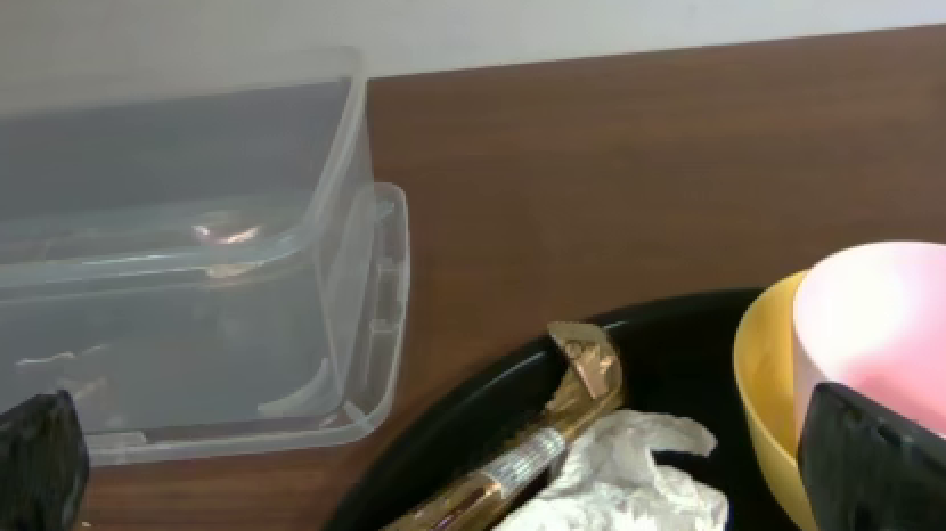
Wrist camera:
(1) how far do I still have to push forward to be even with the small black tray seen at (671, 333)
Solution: ~18.4 centimetres
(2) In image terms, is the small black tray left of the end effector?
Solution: no
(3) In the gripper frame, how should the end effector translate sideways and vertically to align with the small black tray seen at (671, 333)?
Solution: 9.6 centimetres to the right / 13.3 centimetres down
